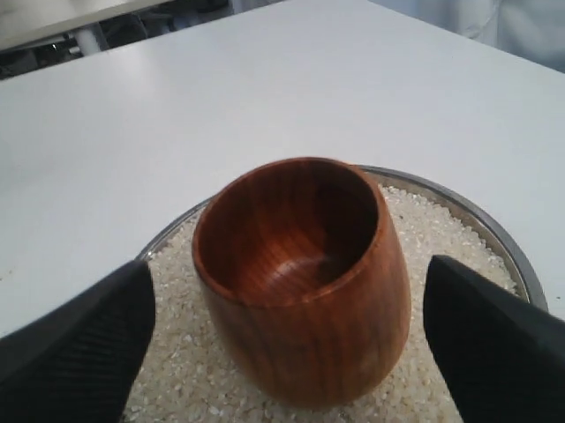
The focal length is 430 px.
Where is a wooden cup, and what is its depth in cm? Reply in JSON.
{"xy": [298, 259], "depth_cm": 19.9}
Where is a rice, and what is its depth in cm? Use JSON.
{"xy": [189, 382], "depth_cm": 19.9}
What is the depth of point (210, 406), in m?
0.189
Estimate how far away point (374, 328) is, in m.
0.136
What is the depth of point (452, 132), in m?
0.405
